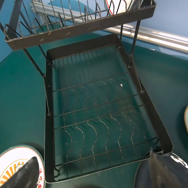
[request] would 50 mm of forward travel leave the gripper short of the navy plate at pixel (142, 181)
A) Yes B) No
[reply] A
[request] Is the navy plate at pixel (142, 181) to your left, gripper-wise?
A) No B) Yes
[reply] A
